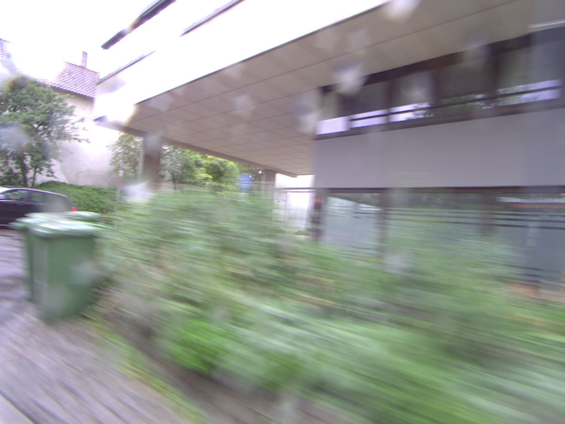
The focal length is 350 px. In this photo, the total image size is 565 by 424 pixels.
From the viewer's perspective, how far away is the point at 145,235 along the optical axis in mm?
3904

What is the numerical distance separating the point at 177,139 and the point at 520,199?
56.5ft

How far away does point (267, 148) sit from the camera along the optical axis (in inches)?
793

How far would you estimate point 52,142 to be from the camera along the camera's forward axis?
20.9 meters

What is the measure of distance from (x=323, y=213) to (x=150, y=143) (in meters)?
13.1

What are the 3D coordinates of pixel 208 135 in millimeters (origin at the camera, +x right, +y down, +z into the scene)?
(-3794, -3829, 18417)

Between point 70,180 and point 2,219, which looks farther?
point 70,180

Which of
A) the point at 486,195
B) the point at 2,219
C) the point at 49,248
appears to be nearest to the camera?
the point at 49,248

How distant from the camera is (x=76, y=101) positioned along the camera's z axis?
1018 inches

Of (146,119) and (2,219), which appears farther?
(146,119)

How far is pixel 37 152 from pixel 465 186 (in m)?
21.3

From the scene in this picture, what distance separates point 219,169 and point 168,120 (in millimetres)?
14840

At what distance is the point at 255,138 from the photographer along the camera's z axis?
58.9 ft

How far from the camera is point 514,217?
274 inches

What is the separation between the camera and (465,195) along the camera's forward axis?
28.6 ft

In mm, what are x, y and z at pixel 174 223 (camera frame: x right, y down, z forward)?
(-1187, 122, 3919)

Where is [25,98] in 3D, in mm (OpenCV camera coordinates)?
(-13848, -5866, 19784)

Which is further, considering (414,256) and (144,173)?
(144,173)

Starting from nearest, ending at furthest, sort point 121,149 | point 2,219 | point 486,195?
point 486,195 < point 2,219 < point 121,149

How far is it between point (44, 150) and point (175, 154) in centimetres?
970

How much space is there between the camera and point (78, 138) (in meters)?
25.9

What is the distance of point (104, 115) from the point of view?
16.9m

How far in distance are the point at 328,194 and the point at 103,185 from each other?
22144mm
